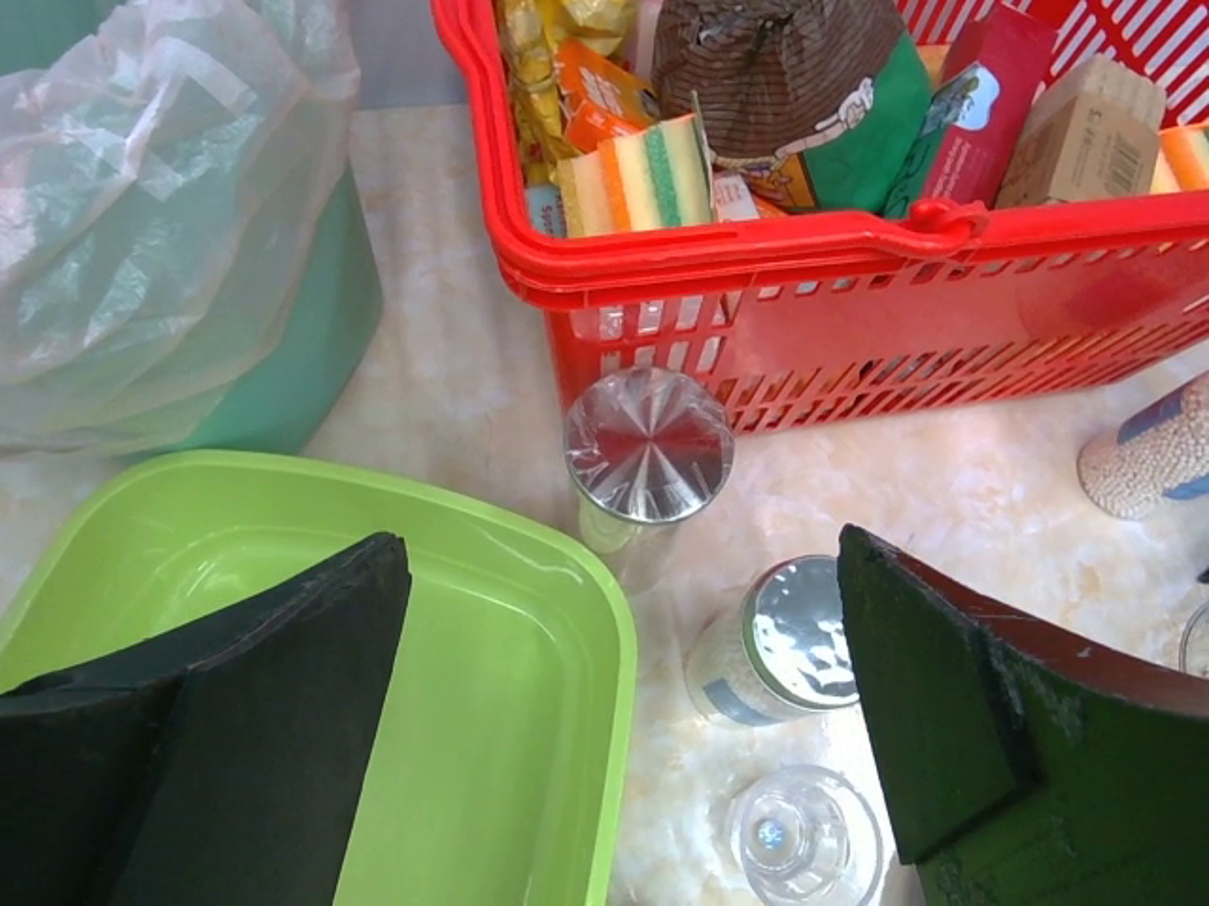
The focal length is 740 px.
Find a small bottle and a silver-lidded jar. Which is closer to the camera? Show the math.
Small bottle: pixel (1147, 463), depth ≈ 42.5 cm
Silver-lidded jar: pixel (648, 442), depth ≈ 29.5 cm
Comparison: 29.5 < 42.5
Closer: silver-lidded jar
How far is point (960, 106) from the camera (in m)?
0.420
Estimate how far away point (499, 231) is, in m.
0.222
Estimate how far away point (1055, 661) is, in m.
0.081
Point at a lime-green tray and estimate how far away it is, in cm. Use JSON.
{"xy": [497, 765], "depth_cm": 38.1}
